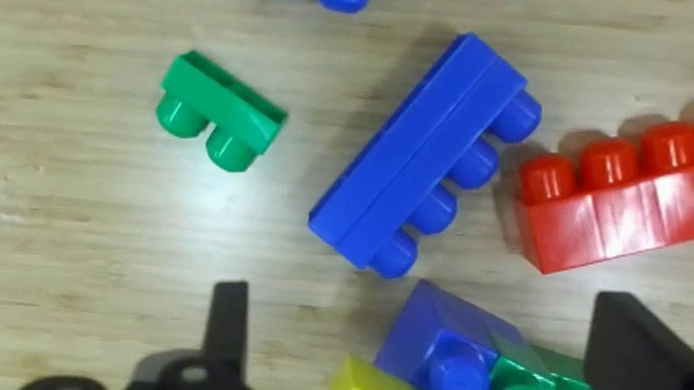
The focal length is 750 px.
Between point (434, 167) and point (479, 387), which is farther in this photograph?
point (434, 167)

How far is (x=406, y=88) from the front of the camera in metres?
0.407

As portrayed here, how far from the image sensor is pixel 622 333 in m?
0.153

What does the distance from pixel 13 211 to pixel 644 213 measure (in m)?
0.339

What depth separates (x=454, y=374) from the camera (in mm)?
332

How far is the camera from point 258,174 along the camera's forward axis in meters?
0.413

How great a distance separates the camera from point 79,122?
40.4 centimetres

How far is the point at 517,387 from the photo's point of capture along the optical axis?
33.9 cm

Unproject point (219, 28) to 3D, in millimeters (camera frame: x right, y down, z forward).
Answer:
(-68, -88, 397)

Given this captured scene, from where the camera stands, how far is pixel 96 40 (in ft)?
1.300

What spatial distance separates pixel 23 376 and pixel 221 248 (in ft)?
0.480

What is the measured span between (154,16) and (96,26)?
32 millimetres

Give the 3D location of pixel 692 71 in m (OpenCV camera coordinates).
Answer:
(0.180, -0.064, 0.409)

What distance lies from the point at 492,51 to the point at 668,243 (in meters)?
0.133

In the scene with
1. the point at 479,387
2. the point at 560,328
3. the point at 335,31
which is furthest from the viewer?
the point at 560,328

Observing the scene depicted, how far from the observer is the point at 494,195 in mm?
419

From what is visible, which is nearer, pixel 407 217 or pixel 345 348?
pixel 407 217

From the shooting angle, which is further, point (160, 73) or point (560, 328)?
point (560, 328)

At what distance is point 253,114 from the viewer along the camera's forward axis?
37.0 cm

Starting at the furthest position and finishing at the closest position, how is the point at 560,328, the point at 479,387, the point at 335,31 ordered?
the point at 560,328, the point at 335,31, the point at 479,387

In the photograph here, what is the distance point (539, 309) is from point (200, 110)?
0.220m

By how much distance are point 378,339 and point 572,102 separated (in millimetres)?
169

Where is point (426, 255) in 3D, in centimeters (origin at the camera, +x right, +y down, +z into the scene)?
(4.4, 3.4, 42.3)
